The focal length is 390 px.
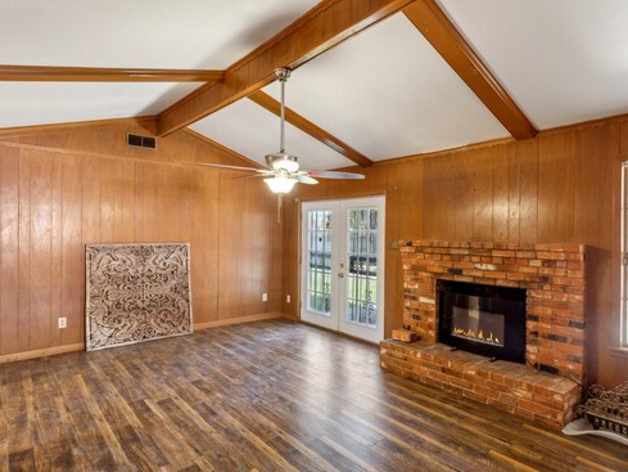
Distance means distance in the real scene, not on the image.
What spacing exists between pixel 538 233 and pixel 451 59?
6.56ft

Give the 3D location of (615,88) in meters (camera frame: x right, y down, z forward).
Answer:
(2.38, -1.17, 3.09)

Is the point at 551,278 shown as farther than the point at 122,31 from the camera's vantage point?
Yes

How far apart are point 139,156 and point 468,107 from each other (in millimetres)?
4378

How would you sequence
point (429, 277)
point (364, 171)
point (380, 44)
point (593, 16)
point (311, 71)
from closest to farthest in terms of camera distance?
point (593, 16), point (380, 44), point (311, 71), point (429, 277), point (364, 171)

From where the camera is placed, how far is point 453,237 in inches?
183

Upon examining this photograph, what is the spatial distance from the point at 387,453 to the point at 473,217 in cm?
272

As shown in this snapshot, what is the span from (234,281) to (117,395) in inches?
118

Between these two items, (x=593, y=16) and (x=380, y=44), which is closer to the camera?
(x=593, y=16)

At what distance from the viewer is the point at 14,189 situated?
464cm

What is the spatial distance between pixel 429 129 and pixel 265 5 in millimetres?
2380

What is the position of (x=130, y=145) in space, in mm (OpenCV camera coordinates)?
(-2587, -1266, 5503)

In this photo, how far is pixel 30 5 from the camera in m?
2.19

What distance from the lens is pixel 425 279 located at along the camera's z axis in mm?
4656

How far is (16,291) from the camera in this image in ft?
15.4

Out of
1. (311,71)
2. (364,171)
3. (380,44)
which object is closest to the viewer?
(380,44)

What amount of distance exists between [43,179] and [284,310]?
4.18m

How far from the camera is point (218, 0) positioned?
251 centimetres

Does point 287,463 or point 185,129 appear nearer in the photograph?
point 287,463

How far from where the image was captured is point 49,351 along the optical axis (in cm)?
491

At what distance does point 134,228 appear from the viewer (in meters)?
5.55

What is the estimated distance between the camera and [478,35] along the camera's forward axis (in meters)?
2.84

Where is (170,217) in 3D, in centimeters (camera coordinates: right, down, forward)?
(-216, -27, 587)
